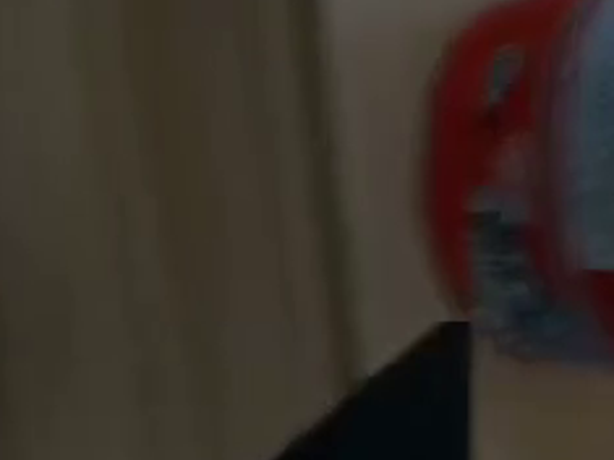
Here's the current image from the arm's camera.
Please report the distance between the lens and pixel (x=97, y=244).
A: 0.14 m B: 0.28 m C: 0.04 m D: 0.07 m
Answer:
B
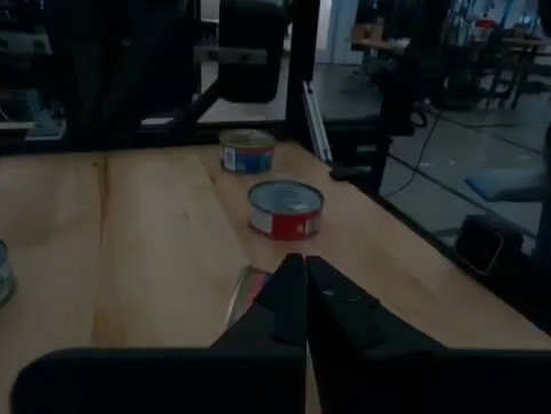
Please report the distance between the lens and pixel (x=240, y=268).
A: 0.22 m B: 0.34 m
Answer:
B
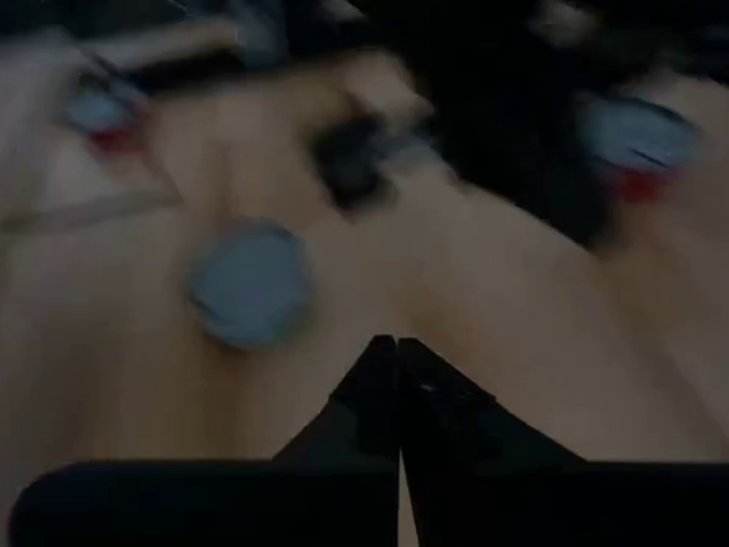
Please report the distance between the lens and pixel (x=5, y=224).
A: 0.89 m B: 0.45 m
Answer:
B
